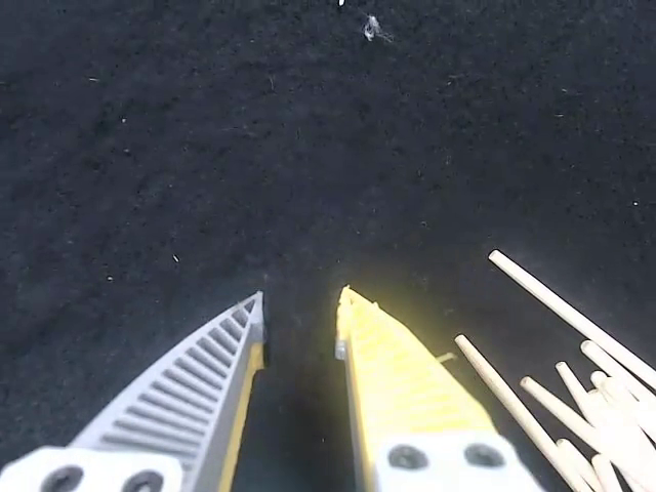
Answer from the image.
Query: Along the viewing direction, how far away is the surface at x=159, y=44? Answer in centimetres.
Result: About 17.8 centimetres from the camera.
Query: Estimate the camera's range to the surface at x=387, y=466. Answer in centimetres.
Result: That's 7.3 centimetres.
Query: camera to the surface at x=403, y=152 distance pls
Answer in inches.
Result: Around 7.2 inches.
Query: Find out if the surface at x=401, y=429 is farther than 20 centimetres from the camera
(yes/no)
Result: No
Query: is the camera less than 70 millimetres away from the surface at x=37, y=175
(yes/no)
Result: No
